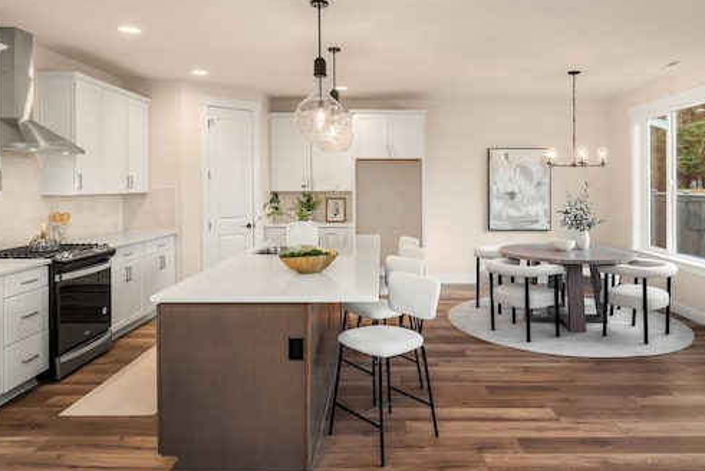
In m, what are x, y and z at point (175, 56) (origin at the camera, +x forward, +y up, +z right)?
(5.36, 1.72, -1.68)

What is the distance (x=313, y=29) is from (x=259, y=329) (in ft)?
9.04

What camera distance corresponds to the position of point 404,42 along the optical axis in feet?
15.5

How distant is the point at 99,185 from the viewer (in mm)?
5470

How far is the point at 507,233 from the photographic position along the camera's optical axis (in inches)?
302

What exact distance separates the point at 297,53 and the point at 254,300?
3.29 meters

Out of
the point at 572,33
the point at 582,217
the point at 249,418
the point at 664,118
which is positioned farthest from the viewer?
the point at 664,118

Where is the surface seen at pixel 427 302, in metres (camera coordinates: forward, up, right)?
(2.86, -0.35, 0.40)

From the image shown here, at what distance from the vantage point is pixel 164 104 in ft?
21.2

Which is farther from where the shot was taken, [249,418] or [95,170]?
[95,170]

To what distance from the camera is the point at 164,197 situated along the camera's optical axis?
6.47 meters

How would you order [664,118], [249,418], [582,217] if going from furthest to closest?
1. [664,118]
2. [582,217]
3. [249,418]

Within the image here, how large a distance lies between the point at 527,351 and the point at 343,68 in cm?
339

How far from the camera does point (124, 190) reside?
5.91 m

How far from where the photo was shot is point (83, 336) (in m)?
4.48

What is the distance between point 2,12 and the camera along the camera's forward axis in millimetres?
4142

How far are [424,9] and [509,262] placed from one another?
273cm

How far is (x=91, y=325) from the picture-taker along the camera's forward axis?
457 cm

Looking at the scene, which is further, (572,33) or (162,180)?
(162,180)

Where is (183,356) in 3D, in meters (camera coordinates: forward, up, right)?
(2.64, -0.57, -0.80)

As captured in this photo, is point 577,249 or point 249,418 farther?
point 577,249

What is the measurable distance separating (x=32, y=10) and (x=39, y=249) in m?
1.77

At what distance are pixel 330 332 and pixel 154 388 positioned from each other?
130 centimetres
